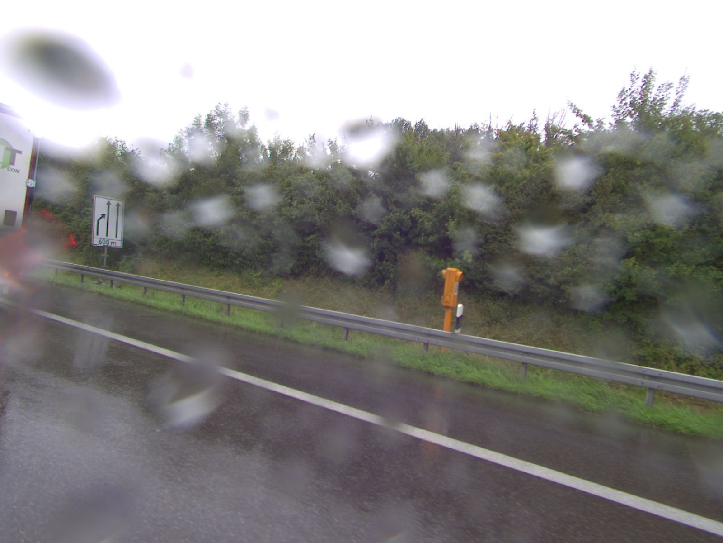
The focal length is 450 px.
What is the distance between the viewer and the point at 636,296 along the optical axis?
9993 mm

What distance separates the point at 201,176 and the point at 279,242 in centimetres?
595

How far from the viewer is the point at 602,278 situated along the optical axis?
35.0 feet

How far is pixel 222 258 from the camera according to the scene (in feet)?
63.0

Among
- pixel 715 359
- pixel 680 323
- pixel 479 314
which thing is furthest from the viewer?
pixel 479 314

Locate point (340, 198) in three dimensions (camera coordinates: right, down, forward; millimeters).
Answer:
(-723, -2428, 15592)

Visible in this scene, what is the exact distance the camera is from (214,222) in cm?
1859

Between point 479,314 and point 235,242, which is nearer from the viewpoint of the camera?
point 479,314

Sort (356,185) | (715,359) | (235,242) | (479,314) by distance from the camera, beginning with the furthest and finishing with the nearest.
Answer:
1. (235,242)
2. (356,185)
3. (479,314)
4. (715,359)

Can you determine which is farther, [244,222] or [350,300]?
[244,222]

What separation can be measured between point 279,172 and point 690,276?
14.0m

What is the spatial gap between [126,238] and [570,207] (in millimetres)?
17712

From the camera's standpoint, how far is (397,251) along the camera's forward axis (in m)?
14.7

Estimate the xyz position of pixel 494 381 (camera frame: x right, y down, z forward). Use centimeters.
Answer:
(239, 189, 793)

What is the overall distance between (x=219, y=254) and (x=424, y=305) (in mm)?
9546

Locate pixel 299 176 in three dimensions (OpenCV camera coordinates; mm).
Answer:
(-2610, -3869, 19040)

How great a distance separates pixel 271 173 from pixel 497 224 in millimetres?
9542

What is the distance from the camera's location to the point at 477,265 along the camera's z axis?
1272 cm

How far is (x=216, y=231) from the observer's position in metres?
18.0

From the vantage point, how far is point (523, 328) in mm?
11859

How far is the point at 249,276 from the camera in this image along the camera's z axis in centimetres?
1774

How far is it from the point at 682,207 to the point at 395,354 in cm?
687

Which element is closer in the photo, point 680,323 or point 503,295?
point 680,323
